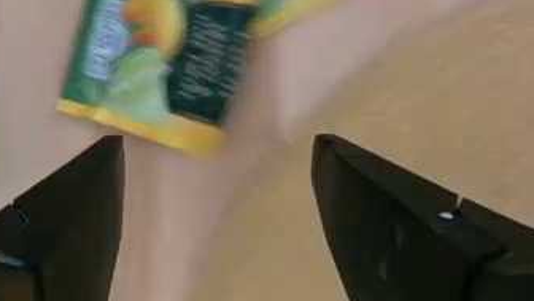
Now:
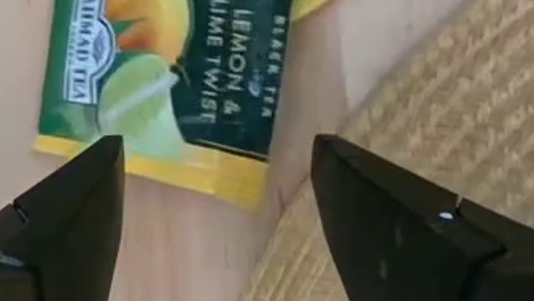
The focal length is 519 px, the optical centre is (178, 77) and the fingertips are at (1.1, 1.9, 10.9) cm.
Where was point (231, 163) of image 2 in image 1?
[198, 128]
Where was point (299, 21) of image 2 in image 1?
[257, 40]
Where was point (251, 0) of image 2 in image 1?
[224, 20]
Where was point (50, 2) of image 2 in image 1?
[83, 3]
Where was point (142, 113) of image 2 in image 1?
[140, 90]
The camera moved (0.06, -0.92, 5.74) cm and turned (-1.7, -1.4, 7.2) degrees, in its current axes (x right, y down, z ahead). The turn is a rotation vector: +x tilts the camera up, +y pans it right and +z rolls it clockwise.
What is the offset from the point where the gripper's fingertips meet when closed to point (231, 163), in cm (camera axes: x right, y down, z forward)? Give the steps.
In image 1: (198, 128)
Lens distortion: small
Without the rotation = (198, 128) rotated by (1.7, 1.4, -7.2) degrees = (216, 109)
Shift in y = 109 - 163 = -54 px
Pixels from centre = 109 - 77 = 32 px
Depth = (focal length × move down - pixels from centre × move ahead) / shift = (519 × (-0.92) - 32 × 5.74) / (-54) = (-477.48 - 183.68) / (-54) = -661.16 / (-54) = 12.2 cm
Right of the camera = (x - centre x) × depth / focal length = (231 - 178) × 12.2 / 519 = 1.2 cm
Down from the camera = (y - centre y) × depth / focal length = (163 - 77) × 12.2 / 519 = 2.0 cm
Offset = (right, down, depth) - fingertips = (1.2, 2.0, 12.2) - (1.1, 1.9, 10.9) = (0.1, 0.1, 1.3) cm
Between the fingers? maybe
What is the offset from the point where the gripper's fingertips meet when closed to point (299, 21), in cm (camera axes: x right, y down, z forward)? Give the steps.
In image 1: (257, 40)
Lens distortion: small
Without the rotation = (257, 40) rotated by (1.7, 1.4, -7.2) degrees = (264, 14)
Shift in x = 264 - 299 = -35 px
Pixels from centre = 264 - 178 = 86 px
Depth = (focal length × move right - pixels from centre × move ahead) / shift = (519 × 0.06 - 86 × 5.74) / (-35) = (31.14 - 493.64) / (-35) = -462.5 / (-35) = 13.2 cm
Right of the camera = (x - centre x) × depth / focal length = (299 - 178) × 13.2 / 519 = 3.1 cm
Down from the camera = (y - centre y) × depth / focal length = (21 - 77) × 13.2 / 519 = -1.4 cm
Offset = (right, down, depth) - fingertips = (3.1, -1.4, 13.2) - (1.1, 1.9, 10.9) = (2.0, -3.3, 2.3) cm
Between the fingers? no
